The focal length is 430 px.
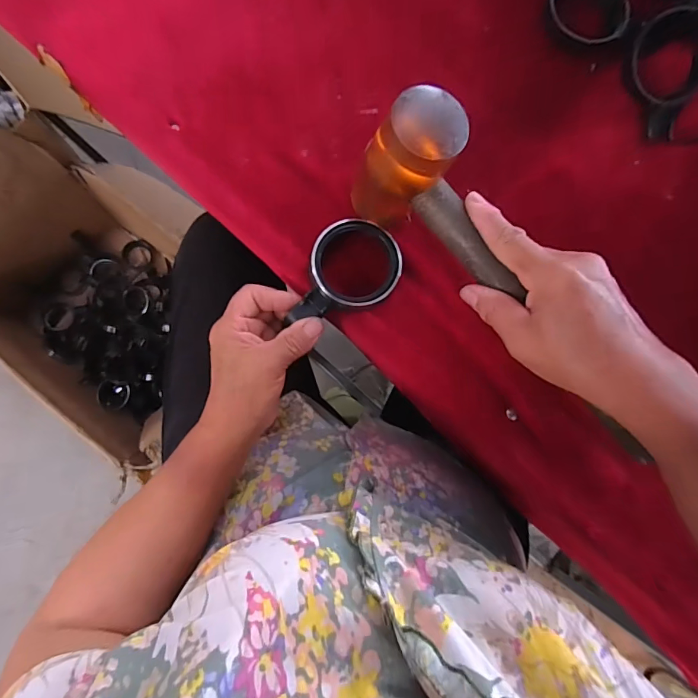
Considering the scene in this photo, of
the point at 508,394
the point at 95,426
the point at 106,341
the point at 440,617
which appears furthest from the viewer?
the point at 106,341

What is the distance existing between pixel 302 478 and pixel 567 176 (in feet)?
1.145

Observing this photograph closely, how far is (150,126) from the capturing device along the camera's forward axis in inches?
13.91

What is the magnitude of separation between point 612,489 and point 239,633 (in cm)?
29.3

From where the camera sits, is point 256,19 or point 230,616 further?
point 256,19

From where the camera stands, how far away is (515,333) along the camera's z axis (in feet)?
0.936

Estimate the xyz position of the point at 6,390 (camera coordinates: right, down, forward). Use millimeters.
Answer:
(-829, 99, 984)

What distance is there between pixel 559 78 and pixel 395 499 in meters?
0.396

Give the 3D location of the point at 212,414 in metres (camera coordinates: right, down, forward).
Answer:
(-0.106, 0.050, 0.326)

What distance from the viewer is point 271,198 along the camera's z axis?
353 millimetres

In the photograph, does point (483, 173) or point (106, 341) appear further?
point (106, 341)

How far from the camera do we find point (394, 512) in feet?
0.977

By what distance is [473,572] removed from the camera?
266 millimetres

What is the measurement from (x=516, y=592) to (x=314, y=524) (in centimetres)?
11.9

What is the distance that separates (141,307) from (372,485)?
85.9cm

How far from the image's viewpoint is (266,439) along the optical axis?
1.420 feet

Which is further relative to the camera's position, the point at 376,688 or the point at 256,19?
the point at 256,19

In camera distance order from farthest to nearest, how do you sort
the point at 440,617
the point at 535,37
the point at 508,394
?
the point at 535,37 > the point at 508,394 > the point at 440,617

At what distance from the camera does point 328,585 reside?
23.0 cm

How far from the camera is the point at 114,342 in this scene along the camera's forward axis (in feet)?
3.165

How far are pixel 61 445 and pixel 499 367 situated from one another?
3.635ft

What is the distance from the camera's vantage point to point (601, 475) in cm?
35.3

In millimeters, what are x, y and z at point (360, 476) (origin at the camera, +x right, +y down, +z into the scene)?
(8, 106, 367)
